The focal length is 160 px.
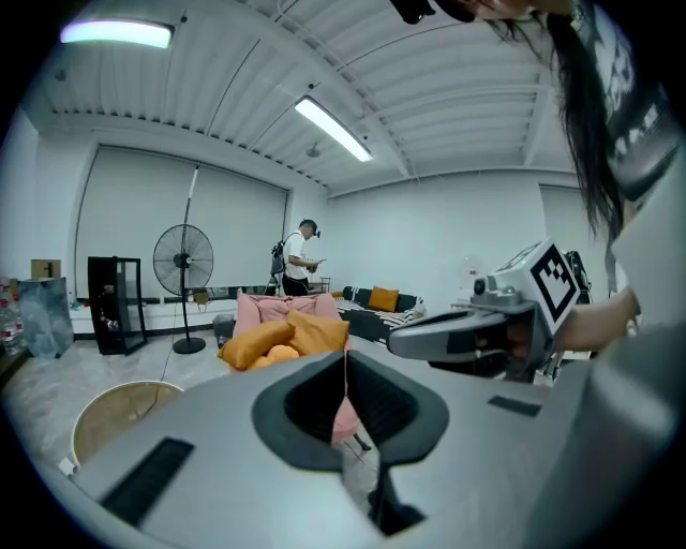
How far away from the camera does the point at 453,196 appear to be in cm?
214.5

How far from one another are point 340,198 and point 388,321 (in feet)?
9.430

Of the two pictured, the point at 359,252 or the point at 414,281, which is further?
the point at 359,252

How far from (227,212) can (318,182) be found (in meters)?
2.058

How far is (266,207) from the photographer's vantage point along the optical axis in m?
2.774

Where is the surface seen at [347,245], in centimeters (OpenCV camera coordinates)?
(8.2, -57.3, 339.5)

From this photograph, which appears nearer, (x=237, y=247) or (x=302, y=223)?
(x=302, y=223)

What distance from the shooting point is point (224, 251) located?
2275 millimetres

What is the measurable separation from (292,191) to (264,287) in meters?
1.999

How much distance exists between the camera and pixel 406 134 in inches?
66.79

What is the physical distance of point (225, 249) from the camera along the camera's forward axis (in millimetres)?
2284

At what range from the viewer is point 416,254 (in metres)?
2.530

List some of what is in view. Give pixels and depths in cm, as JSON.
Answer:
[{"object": "pillows", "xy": [281, 337], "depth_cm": 75.3}]

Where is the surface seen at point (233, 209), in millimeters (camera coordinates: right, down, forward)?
(-1864, -1049, 2303)

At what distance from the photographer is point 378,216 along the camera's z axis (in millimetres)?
2970

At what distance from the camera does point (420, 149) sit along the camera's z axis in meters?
1.947

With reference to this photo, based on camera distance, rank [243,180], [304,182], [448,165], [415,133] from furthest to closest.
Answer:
1. [304,182]
2. [243,180]
3. [448,165]
4. [415,133]

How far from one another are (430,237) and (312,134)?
7.769ft
